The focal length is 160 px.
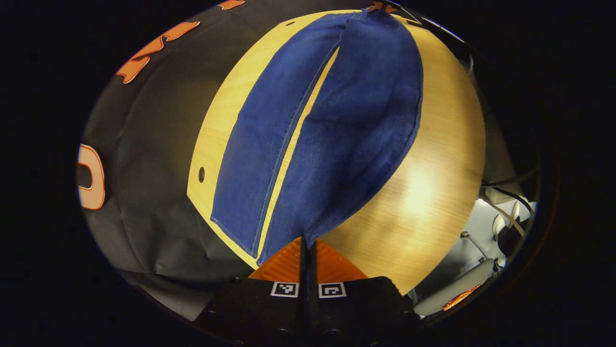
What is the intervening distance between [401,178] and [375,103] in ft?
0.344

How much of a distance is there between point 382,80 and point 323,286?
0.799 ft

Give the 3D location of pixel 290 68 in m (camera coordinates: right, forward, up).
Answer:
(-0.032, 0.222, 0.232)

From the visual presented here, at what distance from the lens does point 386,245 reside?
153 millimetres

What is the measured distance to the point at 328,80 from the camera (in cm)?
19.0

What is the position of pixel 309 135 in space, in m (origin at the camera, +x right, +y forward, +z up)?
(0.002, 0.200, 0.062)

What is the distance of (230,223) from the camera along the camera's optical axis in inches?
11.57

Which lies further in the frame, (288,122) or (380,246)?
(288,122)

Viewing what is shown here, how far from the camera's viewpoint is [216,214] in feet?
1.095

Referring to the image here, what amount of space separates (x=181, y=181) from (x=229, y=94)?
448mm

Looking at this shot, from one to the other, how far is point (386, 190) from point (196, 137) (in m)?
0.621

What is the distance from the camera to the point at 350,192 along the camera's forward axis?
0.548 ft

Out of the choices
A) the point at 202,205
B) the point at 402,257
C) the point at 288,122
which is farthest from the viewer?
the point at 202,205

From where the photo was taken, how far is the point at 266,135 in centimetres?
24.6

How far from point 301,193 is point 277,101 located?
18.2 centimetres

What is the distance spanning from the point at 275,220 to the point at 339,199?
0.107 meters

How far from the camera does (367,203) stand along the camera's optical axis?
0.167 m

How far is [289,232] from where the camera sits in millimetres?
201

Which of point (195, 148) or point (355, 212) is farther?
point (195, 148)

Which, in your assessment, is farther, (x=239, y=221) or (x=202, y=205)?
(x=202, y=205)

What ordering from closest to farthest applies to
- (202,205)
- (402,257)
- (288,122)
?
1. (402,257)
2. (288,122)
3. (202,205)

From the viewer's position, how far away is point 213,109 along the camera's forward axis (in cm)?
39.7

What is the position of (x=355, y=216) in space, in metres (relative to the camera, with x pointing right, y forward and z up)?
(0.058, 0.173, -0.055)
